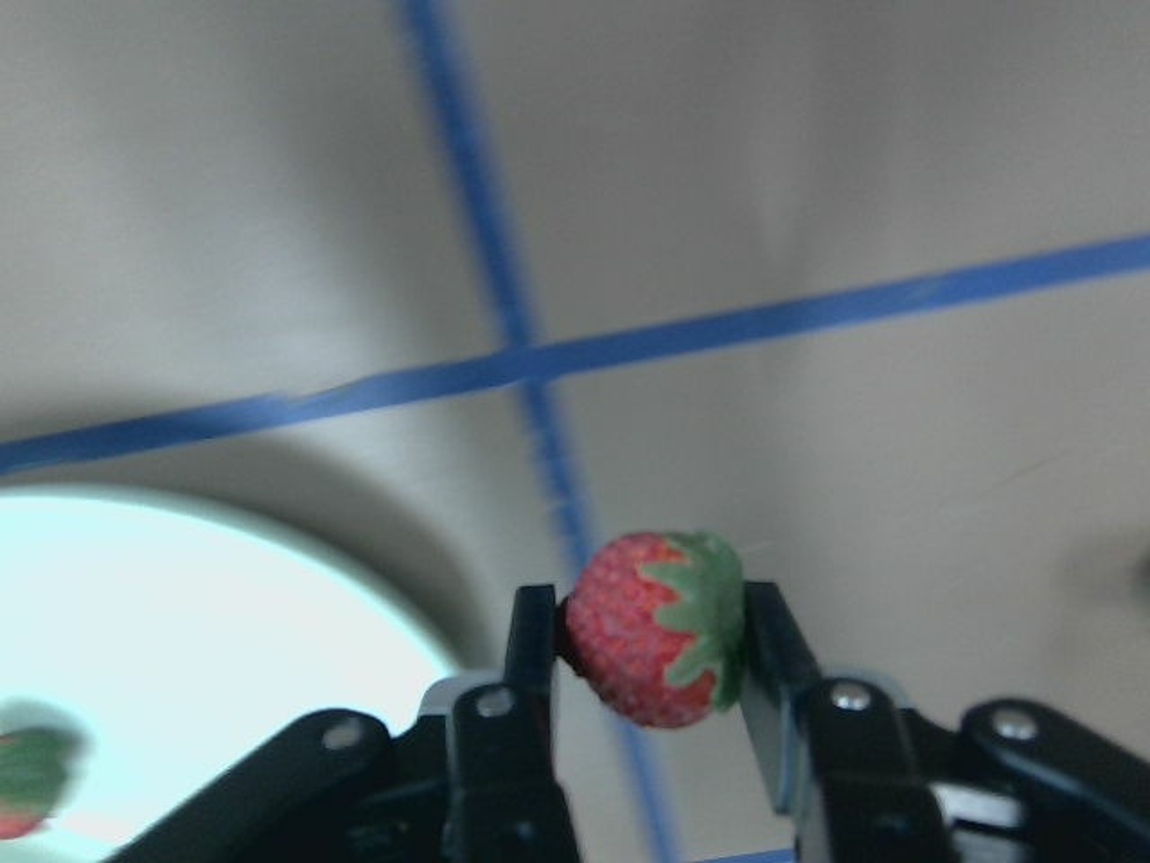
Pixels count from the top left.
Operator: camera to the strawberry at pixel (653,612) distance pls
Use inches. A rough figure will do.
Robot: 5 in
Operator: For a 0.7 in opening, is the strawberry at pixel (653,612) narrow enough? Answer yes or no.
Robot: no
